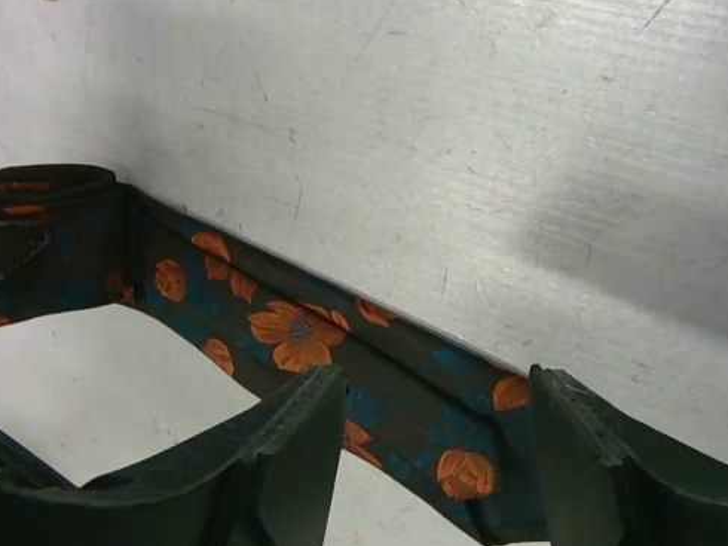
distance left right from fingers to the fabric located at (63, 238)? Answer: 161 millimetres to the left
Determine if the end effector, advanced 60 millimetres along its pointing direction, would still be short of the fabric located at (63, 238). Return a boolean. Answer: True
